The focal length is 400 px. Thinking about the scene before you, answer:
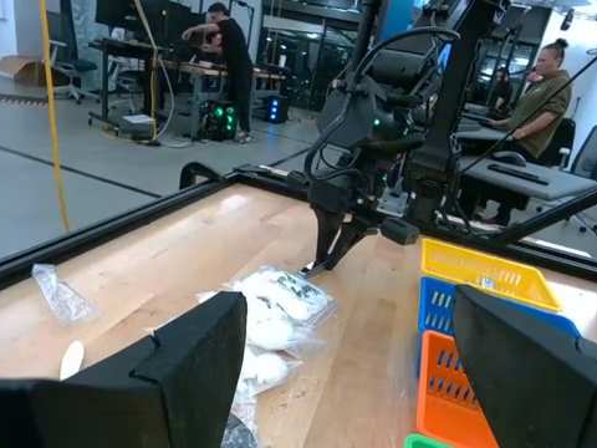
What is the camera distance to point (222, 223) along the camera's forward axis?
0.64 m

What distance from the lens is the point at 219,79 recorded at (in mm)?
3548

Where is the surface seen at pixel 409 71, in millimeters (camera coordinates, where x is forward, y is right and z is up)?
(446, 124, 170)

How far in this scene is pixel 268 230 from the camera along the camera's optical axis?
644 millimetres

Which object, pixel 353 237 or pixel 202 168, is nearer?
pixel 353 237

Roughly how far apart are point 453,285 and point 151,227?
0.41 meters

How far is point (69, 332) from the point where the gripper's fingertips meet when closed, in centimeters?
32.5

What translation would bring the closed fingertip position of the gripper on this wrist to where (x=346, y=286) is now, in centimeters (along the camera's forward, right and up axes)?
(40.5, 4.8, -6.0)

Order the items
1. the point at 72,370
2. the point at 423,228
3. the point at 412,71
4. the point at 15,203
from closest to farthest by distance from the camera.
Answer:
the point at 72,370
the point at 412,71
the point at 423,228
the point at 15,203

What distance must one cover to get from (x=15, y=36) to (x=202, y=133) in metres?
2.36

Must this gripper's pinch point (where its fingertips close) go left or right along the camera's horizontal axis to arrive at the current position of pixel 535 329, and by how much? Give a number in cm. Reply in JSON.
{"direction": "right", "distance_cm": 3.2}

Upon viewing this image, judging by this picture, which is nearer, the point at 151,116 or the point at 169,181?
the point at 169,181

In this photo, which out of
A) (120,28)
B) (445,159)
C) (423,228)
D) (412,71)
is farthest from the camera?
(120,28)

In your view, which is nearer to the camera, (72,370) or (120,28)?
(72,370)

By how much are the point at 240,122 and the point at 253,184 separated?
9.858ft

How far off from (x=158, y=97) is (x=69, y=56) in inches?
42.17

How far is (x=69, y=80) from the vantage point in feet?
13.69

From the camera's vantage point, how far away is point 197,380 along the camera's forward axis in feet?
0.24

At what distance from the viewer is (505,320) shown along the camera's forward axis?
0.08 m

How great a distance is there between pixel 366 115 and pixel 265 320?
0.23m

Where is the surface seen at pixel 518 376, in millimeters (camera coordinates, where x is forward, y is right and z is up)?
(75, 42, -29)

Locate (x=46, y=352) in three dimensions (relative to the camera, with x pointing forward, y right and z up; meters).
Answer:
(0.321, -0.199, -0.102)

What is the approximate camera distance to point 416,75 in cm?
44.4

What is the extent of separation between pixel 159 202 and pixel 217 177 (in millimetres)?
175

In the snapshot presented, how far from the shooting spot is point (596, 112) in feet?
11.46

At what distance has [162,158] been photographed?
3.17m

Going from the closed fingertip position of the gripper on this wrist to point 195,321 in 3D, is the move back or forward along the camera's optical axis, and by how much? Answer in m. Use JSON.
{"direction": "back", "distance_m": 0.028}
